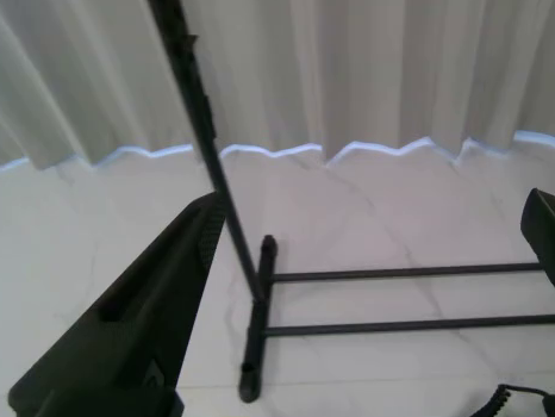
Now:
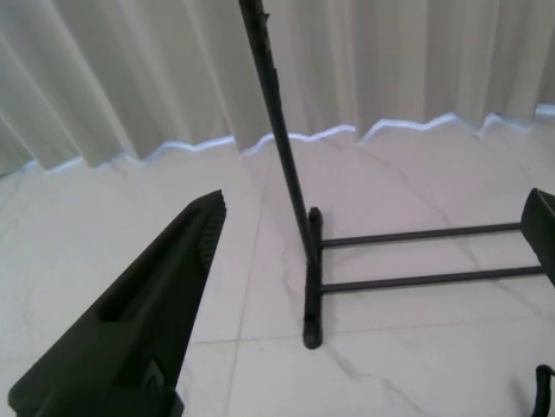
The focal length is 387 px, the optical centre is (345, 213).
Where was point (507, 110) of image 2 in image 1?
[486, 136]
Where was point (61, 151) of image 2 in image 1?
[4, 151]
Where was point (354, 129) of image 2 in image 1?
[321, 148]
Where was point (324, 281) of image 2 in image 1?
[270, 323]
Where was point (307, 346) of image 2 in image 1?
[243, 398]
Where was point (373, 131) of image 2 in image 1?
[343, 153]
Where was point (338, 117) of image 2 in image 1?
[306, 134]
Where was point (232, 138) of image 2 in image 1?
[192, 147]
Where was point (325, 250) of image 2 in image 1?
[276, 286]
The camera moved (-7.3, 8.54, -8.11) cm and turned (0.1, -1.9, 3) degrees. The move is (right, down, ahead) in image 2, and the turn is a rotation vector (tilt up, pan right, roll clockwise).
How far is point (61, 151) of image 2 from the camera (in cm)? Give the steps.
Same point in image 1: (4, 151)
Lens distortion: too large to triangulate
Estimated depth ~ 140.6 cm
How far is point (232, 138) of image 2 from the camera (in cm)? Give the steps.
Same point in image 1: (192, 147)
Lens distortion: small
Without the rotation = (192, 147) rotated by (-0.1, 1.9, -3) degrees = (204, 156)
Parallax in x = 204 - 232 = -28 px
Pixels from centre = 204 - 345 = -141 px
Depth = (focal length * move right - pixels from centre * move ahead) / parallax = (387 * (-7.3) - (-141) * (-8.11)) / (-28) = (-2825.1 - 1143.51) / (-28) = -3968.61 / (-28) = 141.7 cm
